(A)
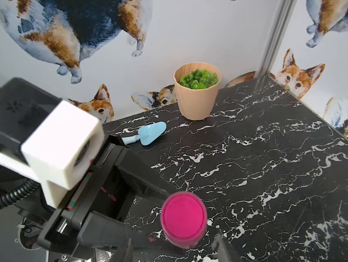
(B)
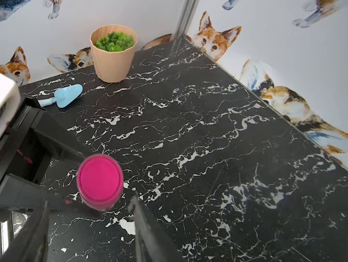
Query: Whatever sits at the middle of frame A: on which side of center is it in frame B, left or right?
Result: left
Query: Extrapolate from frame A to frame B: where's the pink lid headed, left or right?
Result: left
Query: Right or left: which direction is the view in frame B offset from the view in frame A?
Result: right
